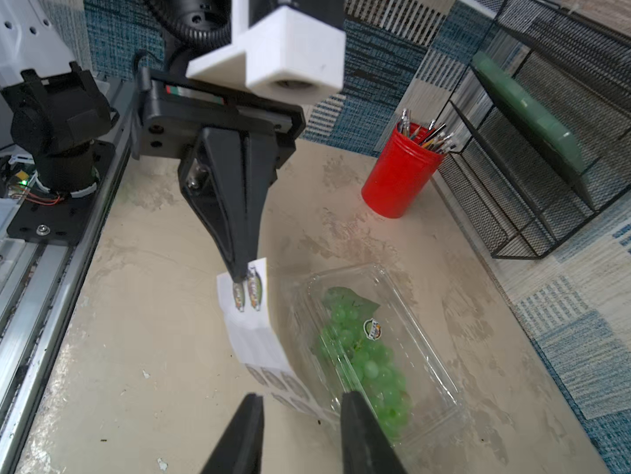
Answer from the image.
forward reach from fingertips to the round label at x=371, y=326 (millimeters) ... 200
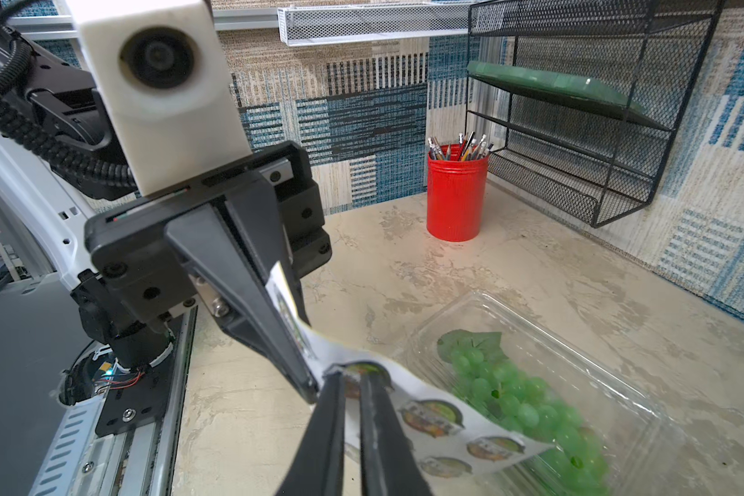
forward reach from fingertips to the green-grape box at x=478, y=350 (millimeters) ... 184
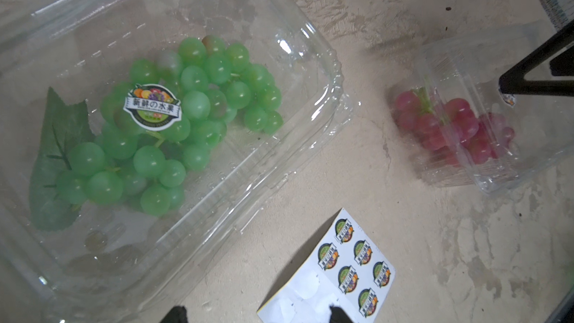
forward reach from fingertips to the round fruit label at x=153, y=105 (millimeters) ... 55
